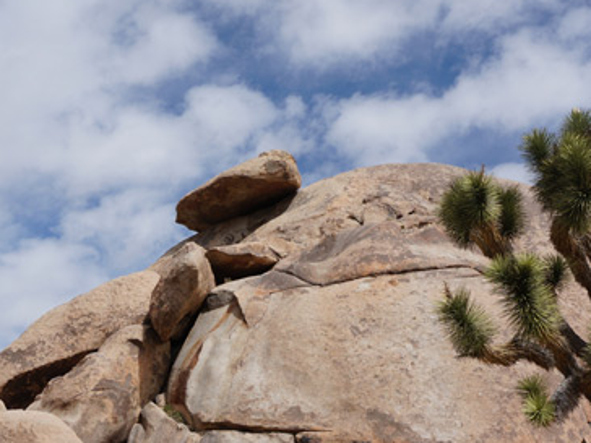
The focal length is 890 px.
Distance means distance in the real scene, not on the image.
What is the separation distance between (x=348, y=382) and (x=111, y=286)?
10.4 metres

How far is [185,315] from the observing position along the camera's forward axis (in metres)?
24.6

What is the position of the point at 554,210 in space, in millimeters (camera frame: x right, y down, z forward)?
(4087, -172, 14003)

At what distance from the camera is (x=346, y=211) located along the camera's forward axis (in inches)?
1121

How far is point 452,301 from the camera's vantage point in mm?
13624

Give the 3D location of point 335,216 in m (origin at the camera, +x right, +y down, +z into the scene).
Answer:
(1.26, -0.14, 28.18)

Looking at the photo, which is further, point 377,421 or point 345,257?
point 345,257

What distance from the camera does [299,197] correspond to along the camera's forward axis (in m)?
31.1

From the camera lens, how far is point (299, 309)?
72.9 feet

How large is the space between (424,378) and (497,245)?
235 inches

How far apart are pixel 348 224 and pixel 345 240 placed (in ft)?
10.7

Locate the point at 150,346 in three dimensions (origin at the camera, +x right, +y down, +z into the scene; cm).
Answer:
(-410, 353, 2477)

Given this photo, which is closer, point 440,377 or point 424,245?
point 440,377

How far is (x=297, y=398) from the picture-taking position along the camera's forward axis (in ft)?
66.4

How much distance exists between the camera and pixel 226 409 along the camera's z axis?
20.7 metres

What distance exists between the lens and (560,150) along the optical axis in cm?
1412

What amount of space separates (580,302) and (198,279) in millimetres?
10472

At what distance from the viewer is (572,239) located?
1398 cm

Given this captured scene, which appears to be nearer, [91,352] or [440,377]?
[440,377]

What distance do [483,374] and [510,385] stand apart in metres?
0.66

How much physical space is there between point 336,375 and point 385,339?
1474 mm
